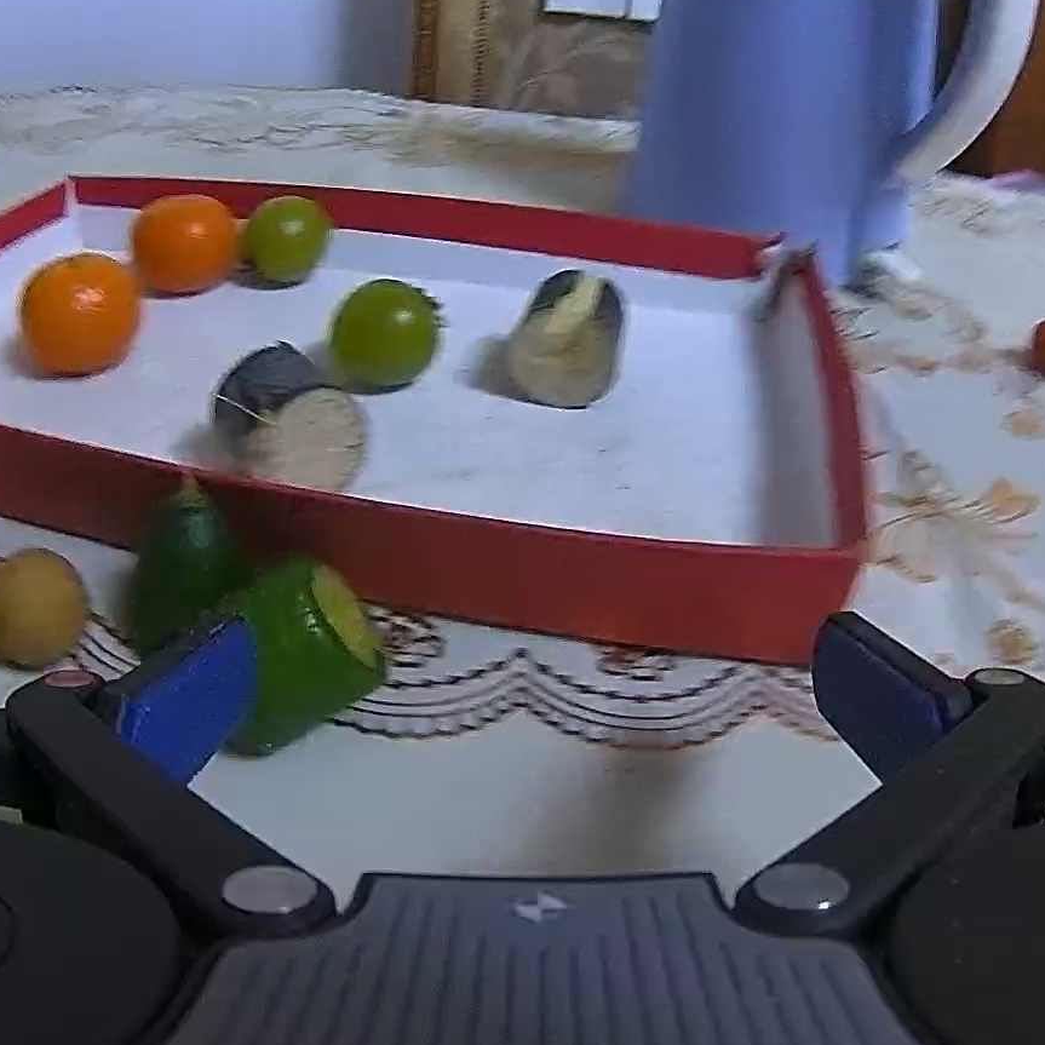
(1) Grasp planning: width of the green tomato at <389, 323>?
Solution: 0.034 meters
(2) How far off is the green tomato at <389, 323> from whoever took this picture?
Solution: 0.276 meters
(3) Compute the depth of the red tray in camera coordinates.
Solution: 0.247 meters
